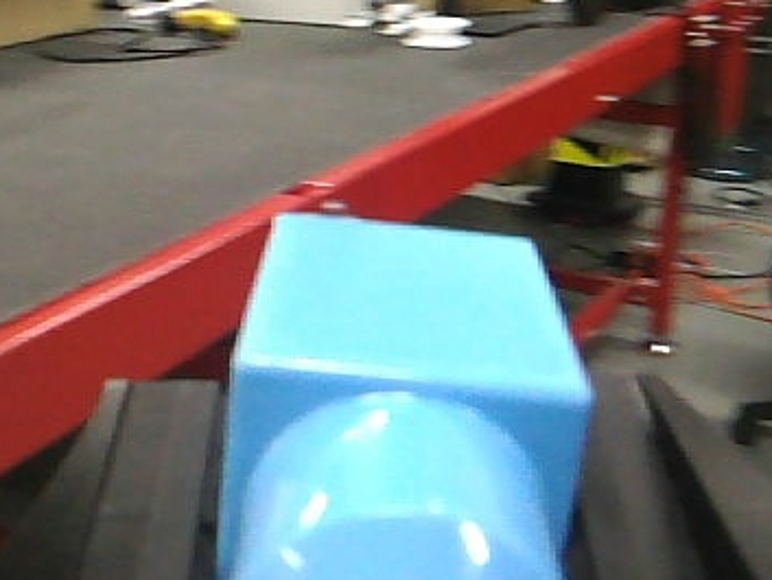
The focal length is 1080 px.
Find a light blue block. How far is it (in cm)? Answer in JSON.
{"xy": [405, 399], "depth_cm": 8.8}
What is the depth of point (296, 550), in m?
0.08
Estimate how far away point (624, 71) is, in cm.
185.2
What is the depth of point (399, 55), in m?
1.76
